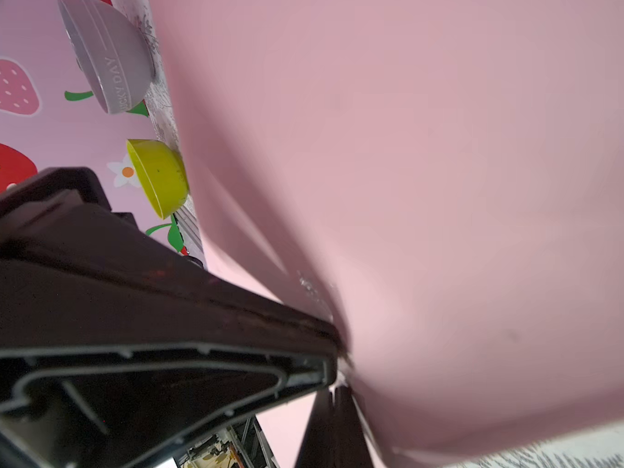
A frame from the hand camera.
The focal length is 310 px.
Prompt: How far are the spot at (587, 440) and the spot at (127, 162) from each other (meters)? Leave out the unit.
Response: 0.682

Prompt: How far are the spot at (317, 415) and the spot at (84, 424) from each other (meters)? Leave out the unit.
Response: 0.060

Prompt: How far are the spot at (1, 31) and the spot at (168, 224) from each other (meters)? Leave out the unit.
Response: 0.358

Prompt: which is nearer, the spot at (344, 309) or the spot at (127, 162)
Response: spot at (344, 309)

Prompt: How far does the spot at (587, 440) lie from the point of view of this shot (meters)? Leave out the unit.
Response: 0.115

